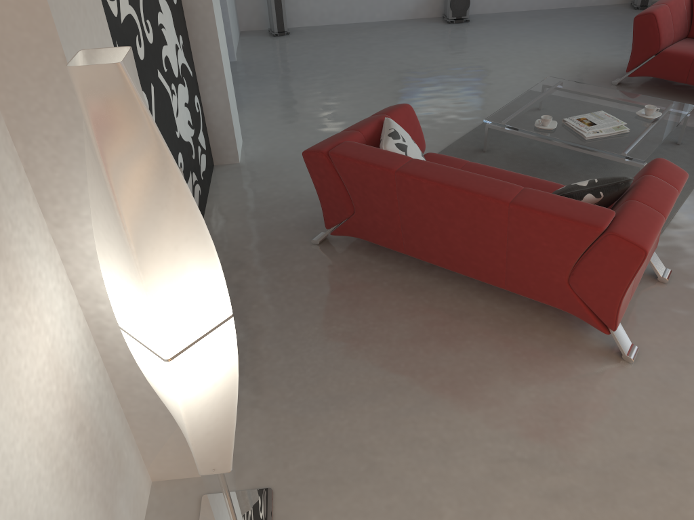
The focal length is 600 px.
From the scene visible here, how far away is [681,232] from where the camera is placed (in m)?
3.69

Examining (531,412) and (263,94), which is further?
(263,94)

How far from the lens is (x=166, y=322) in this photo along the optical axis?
148cm

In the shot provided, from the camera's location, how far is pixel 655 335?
9.82 feet

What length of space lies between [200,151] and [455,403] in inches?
100

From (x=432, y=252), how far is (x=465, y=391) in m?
0.79

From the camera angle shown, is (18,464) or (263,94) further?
(263,94)

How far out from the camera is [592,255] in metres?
2.60

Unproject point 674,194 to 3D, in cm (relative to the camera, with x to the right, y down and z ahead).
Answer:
(153, -31, 280)

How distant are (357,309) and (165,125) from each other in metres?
1.43

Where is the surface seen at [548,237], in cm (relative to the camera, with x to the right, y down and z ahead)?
(89, -10, 266)

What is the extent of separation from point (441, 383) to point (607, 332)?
833 mm

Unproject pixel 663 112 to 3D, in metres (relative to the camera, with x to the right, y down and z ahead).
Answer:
(2.33, -1.09, 4.42)

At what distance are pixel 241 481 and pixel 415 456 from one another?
0.72m

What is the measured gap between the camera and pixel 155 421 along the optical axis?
224cm

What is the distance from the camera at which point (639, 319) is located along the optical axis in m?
3.09

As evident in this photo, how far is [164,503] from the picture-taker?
2375mm

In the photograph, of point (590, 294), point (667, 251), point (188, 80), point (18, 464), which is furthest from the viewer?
point (188, 80)

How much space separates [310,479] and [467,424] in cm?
72

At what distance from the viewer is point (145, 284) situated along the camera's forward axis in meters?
1.40

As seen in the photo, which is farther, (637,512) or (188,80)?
(188,80)

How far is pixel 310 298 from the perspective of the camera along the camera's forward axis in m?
3.34

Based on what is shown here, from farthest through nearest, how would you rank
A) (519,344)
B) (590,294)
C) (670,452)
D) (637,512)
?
(519,344), (590,294), (670,452), (637,512)
